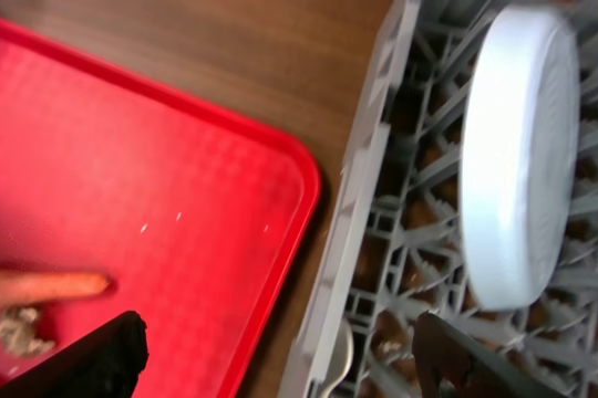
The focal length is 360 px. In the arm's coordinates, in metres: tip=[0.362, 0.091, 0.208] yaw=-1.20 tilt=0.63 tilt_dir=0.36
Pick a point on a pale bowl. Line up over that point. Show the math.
Pale bowl: at (514, 155)
Where the gripper would land: (277, 290)
Error right in the image ≈ 0.104 m
Error up in the image ≈ 0.066 m
Image right, in the arm's axes = (cos(yaw), sin(yaw)) = (cos(-1.20), sin(-1.20)) = (0.362, -0.932)
Image up, in the arm's axes = (-sin(yaw), cos(yaw)) = (0.932, 0.362)
Move = error right * image right + error up * image up = 0.104 * (0.362, -0.932) + 0.066 * (0.932, 0.362) = (0.099, -0.073) m
Goal = tip + move = (0.362, 0.091) + (0.099, -0.073) = (0.461, 0.018) m
Length of the move = sqrt(0.099^2 + (-0.073)^2) = 0.123 m
Lined up already (within 0.02 m)? 0.123 >= 0.02, so no
